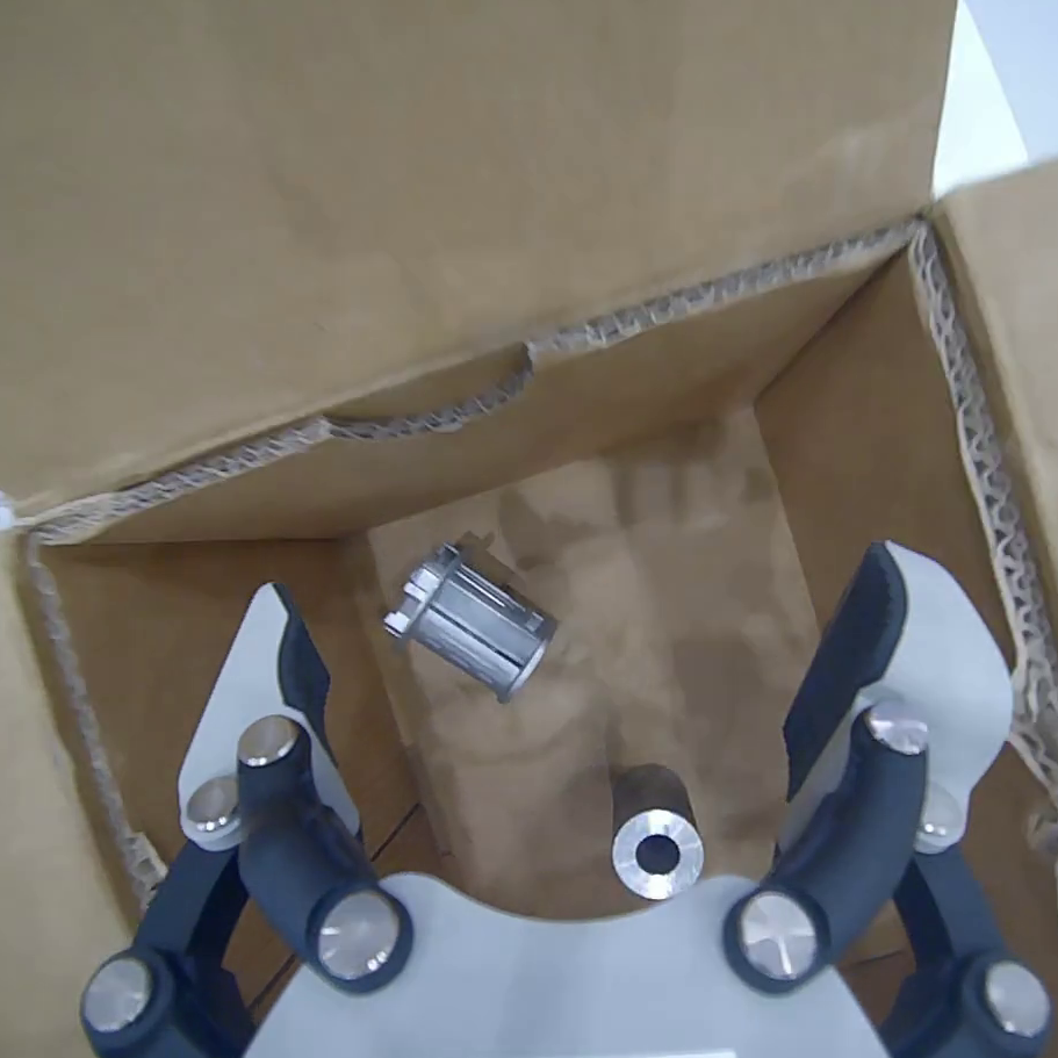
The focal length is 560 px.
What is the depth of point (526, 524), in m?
0.276
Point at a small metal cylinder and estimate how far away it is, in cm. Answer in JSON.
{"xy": [654, 835], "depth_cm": 23.3}
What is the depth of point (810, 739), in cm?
8.8
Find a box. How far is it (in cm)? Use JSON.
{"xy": [339, 116], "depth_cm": 8.4}
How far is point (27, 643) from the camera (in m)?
0.134
